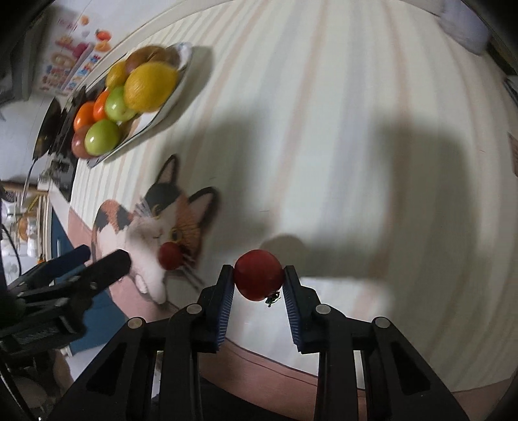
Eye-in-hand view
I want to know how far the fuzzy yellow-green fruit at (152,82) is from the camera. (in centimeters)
That's 14.4 cm.
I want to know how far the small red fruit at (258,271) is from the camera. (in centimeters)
That's 10.8 cm.
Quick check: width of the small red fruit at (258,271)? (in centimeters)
2.9 cm, roughly.
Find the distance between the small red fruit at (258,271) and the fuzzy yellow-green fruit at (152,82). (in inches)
It's about 7.9 in.
